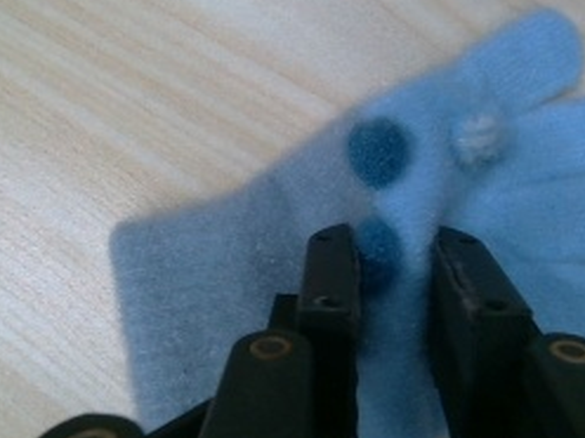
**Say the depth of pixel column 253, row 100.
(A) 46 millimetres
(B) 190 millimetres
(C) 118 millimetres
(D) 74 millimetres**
C

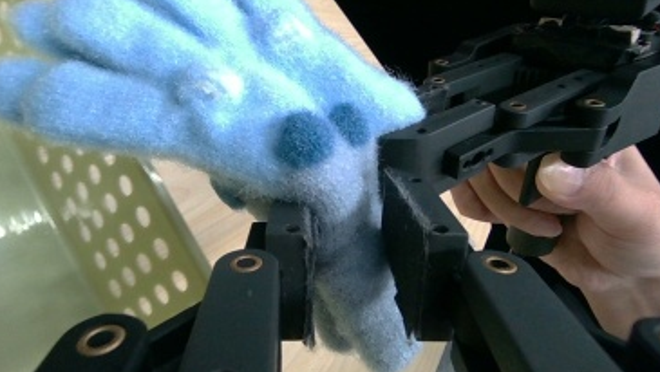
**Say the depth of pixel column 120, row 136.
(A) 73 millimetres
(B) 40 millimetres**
A

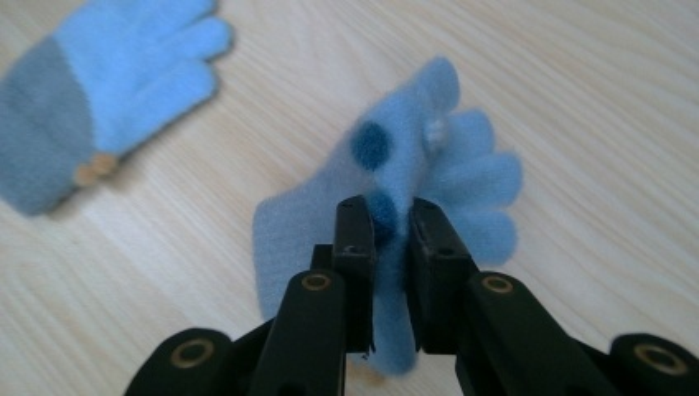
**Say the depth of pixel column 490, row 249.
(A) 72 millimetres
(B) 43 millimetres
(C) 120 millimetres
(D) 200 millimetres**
C

